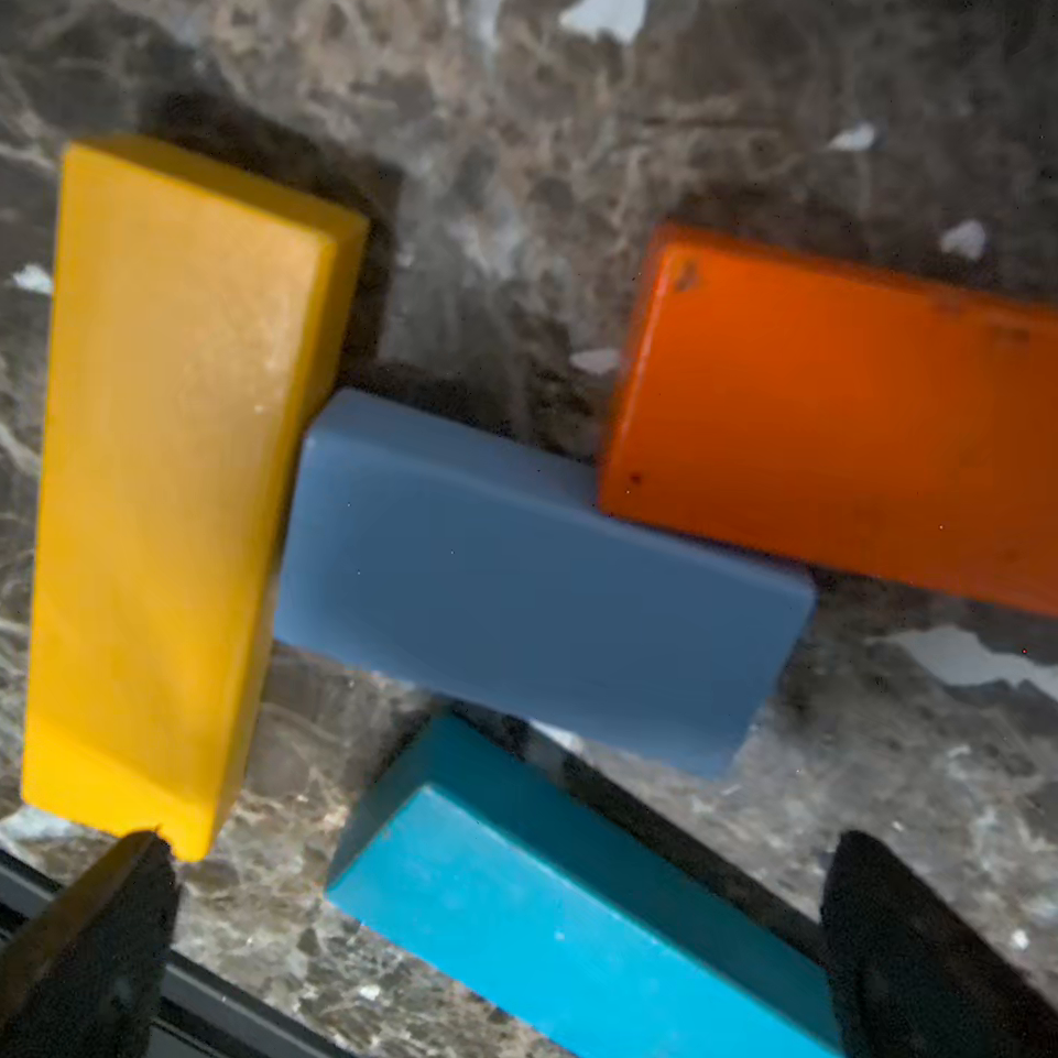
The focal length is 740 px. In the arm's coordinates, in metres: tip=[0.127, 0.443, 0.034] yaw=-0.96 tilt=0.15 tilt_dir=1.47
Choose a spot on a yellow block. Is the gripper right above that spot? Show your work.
Yellow block: at (204, 270)
Going straight down, the gripper lands at: (506, 782)
Gap right in the picture ≈ -0.031 m
Gap up in the picture ≈ 0.069 m
Picture right, in the arm's axes = (cos(yaw), sin(yaw)) = (cos(-0.96), sin(-0.96)) = (0.574, -0.819)
Picture up, in the arm's axes = (-sin(yaw), cos(yaw)) = (0.819, 0.574)
Move = gap right × picture right + gap up × picture up = -0.031 × (0.574, -0.819) + 0.069 × (0.819, 0.574) = (0.039, 0.065) m
Target = tip + move = (0.127, 0.443) + (0.039, 0.065) = (0.166, 0.508) m
Length of the move = √(0.039² + 0.065²) = 0.076 m
Lined up (within 0.02 m)? 0.076 ≥ 0.02, so no
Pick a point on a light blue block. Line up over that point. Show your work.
Light blue block: at (460, 573)
Going straight down, the gripper lands at: (506, 782)
Gap right in the picture ≈ -0.005 m
Gap up in the picture ≈ 0.036 m
Picture right, in the arm's axes = (cos(yaw), sin(yaw)) = (cos(-0.96), sin(-0.96)) = (0.574, -0.819)
Picture up, in the arm's axes = (-sin(yaw), cos(yaw)) = (0.819, 0.574)
Move = gap right × picture right + gap up × picture up = -0.005 × (0.574, -0.819) + 0.036 × (0.819, 0.574) = (0.027, 0.025) m
Target = tip + move = (0.127, 0.443) + (0.027, 0.025) = (0.154, 0.468) m
Length of the move = √(0.027² + 0.025²) = 0.037 m
Lined up before moving (within 0.02 m)? 0.037 ≥ 0.02, so no
